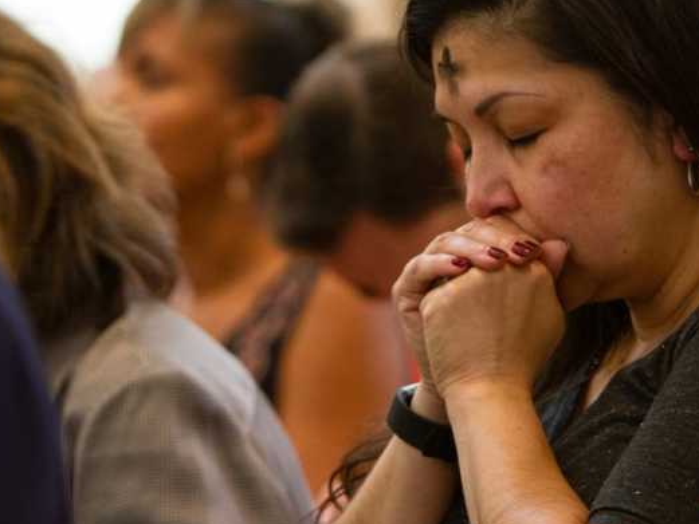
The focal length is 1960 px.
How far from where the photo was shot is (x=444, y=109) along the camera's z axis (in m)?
1.95

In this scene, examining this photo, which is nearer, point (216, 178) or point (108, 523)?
point (108, 523)

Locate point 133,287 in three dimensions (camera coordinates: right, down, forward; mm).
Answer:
(-261, 31, 2374)

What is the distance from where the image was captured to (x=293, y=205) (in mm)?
3963

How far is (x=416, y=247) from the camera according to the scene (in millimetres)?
3743

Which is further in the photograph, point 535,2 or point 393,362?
point 393,362

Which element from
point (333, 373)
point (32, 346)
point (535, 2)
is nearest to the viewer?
point (32, 346)

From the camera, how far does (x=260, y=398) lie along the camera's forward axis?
7.80 feet

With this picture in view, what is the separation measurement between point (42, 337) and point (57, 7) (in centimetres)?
620

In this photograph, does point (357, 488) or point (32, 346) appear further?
point (357, 488)

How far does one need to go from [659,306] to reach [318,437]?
184 centimetres

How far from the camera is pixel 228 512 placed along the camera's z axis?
2.15 m

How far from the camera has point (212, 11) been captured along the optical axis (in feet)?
14.1

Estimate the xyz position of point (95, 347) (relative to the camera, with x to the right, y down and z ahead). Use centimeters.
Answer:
(-29, 10, 227)

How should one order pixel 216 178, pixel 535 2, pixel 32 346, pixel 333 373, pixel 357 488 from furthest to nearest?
pixel 216 178, pixel 333 373, pixel 357 488, pixel 535 2, pixel 32 346

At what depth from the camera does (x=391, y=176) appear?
12.3ft

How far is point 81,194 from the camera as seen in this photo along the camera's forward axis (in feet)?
7.74

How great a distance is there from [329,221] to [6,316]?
2622 mm

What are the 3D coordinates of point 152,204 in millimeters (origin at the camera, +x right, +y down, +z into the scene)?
(-251, -74, 2504)

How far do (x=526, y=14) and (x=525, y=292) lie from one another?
0.89 feet

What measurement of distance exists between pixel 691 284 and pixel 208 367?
616 millimetres

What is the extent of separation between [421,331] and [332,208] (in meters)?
1.87

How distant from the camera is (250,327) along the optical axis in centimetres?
397
